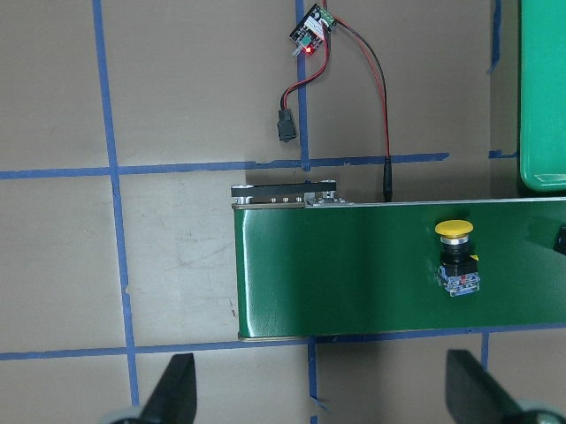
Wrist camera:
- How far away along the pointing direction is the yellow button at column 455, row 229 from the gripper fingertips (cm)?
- 29.8 centimetres
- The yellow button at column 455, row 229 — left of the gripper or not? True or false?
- false
